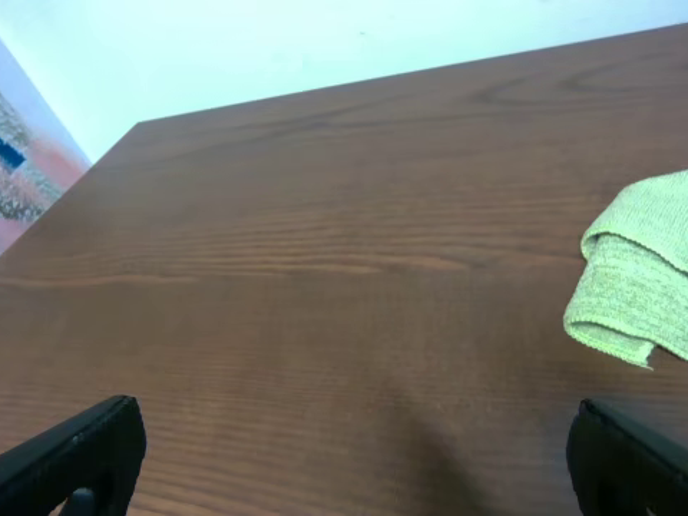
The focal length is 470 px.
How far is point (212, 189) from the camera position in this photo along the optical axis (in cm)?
49.1

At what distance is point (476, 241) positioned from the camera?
330 mm

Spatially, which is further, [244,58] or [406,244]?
[244,58]

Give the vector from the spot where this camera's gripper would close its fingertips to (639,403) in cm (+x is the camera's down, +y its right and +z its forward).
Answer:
(3.6, 14.2, 12.5)

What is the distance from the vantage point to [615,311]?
0.811ft

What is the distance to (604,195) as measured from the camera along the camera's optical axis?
1.079 ft

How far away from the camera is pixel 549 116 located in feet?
1.39

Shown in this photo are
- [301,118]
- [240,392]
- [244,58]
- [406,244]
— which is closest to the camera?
[240,392]

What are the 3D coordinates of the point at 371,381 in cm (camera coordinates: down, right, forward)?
(7.2, 1.6, 27.0)

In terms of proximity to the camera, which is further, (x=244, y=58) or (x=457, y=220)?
(x=244, y=58)

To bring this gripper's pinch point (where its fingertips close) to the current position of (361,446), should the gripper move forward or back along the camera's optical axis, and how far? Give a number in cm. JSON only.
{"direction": "forward", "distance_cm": 14.7}

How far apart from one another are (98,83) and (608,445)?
787mm

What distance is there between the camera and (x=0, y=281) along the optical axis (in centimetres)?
47.2

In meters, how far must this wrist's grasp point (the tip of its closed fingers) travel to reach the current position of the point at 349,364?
0.19

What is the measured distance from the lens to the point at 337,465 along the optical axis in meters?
0.24

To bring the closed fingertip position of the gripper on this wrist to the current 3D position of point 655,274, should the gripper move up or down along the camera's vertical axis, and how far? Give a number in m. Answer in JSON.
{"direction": "up", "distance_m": 0.025}

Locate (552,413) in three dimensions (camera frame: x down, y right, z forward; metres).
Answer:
(0.077, 0.103, 0.228)

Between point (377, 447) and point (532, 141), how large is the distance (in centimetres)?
29.6

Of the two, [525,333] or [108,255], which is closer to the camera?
[525,333]

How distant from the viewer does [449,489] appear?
215 millimetres

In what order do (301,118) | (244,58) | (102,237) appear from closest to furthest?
(102,237) < (301,118) < (244,58)

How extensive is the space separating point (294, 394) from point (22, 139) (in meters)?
0.68

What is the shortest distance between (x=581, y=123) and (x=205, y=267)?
34.6 cm

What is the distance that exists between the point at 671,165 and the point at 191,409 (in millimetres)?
373

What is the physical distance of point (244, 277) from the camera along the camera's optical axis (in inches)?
14.63

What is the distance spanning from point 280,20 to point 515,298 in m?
0.47

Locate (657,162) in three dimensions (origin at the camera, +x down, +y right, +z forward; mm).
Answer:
(-71, 232, 339)
